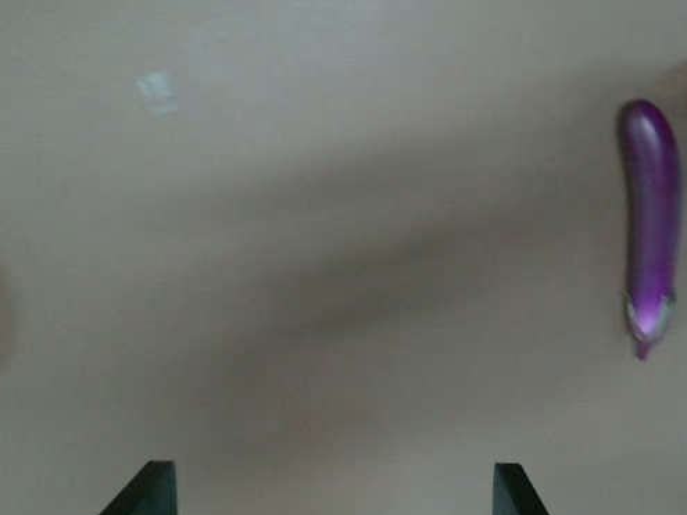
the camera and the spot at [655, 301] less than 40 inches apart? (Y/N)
Y.

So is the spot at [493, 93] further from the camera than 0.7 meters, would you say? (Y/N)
N.

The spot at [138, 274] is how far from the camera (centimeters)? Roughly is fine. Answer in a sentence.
Looking through the camera, the spot at [138, 274] is about 48 centimeters away.

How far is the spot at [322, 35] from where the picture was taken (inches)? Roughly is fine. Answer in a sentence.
From the lens, the spot at [322, 35] is about 17 inches away.

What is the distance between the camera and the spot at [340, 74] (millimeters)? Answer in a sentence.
The camera is separated from the spot at [340, 74] by 439 millimeters.

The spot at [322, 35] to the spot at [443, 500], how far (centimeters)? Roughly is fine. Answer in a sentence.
Going straight from the spot at [322, 35] to the spot at [443, 500] covers 48 centimeters.

